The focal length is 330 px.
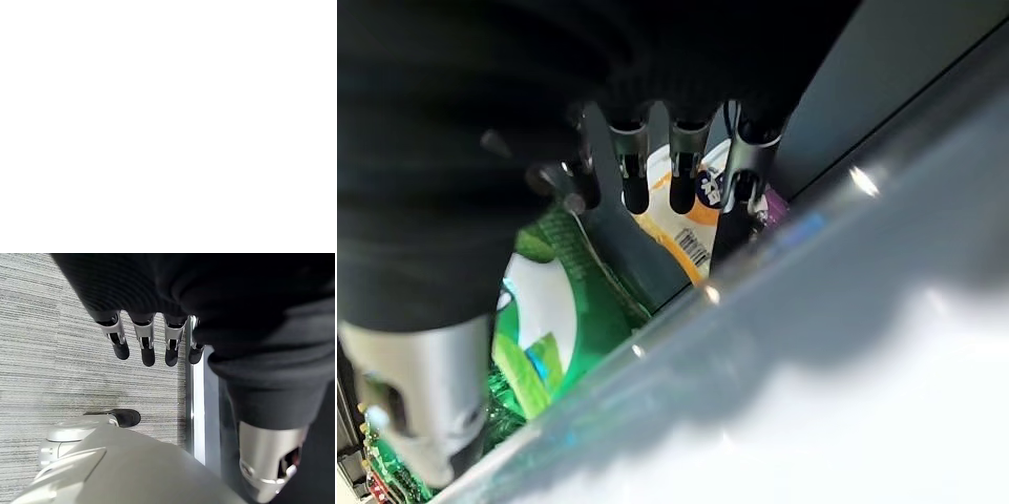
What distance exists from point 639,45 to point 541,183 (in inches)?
1.18

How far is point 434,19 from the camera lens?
3.9 cm

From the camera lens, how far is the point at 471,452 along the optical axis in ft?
0.356

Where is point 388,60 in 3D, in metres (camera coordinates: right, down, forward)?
(-0.033, -0.026, 0.041)

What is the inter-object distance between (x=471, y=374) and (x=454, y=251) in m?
0.037

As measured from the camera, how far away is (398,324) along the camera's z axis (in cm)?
7.0

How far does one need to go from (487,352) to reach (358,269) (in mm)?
35

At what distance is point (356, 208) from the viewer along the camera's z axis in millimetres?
52

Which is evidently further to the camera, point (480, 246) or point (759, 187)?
point (759, 187)

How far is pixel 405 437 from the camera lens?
0.279 ft

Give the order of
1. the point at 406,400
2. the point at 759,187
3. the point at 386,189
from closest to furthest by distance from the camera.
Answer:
the point at 386,189 < the point at 406,400 < the point at 759,187

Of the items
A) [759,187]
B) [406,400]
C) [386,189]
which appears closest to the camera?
[386,189]

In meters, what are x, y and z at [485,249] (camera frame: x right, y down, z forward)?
(-0.034, -0.004, 0.065)

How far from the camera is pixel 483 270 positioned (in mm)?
69

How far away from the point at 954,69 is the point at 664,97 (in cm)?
19.8

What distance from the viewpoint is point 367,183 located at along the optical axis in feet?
0.164

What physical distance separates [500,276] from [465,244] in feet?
0.047

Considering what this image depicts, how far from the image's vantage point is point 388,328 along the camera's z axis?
7.0 centimetres

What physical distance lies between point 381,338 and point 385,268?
0.019m

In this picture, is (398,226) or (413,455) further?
(413,455)

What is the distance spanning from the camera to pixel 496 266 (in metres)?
0.071

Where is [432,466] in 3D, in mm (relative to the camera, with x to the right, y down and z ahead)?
(-64, 57, 95)

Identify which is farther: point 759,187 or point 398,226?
point 759,187
